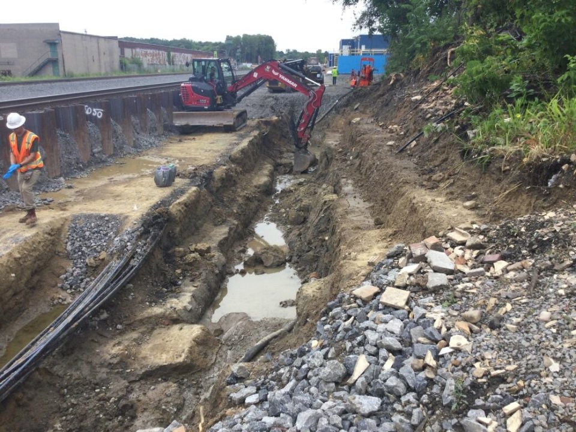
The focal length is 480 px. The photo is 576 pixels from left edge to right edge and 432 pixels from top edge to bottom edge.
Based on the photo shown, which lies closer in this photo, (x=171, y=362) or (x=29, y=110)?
(x=171, y=362)

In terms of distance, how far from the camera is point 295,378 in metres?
4.36

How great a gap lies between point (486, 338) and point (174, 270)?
6281mm

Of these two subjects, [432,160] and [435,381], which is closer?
[435,381]

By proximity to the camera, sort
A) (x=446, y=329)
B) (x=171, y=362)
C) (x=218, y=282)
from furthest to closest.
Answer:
(x=218, y=282), (x=171, y=362), (x=446, y=329)

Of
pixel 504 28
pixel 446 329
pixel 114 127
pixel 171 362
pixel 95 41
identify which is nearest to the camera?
pixel 446 329

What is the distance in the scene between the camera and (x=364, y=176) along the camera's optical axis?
11.6 m

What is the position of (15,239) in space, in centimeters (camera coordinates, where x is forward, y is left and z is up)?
(767, 438, -38)

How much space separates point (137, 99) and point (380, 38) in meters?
36.7

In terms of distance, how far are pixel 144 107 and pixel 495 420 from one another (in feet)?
54.6

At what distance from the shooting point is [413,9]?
62.7ft

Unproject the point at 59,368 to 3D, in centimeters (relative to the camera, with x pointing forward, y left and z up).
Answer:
(632, 303, -203)

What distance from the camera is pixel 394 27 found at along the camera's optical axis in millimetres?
21656

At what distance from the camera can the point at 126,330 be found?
7.26 meters

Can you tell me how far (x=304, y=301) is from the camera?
679cm

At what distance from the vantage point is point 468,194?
7.12 m

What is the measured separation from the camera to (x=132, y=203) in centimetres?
983

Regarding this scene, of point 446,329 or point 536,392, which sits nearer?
point 536,392

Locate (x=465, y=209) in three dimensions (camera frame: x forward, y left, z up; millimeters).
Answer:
(6773, -2522, 98)

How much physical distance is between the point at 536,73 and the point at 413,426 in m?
7.21

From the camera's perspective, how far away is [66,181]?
11.6 meters

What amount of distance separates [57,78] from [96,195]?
23855 mm

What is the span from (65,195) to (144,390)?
5.79 meters
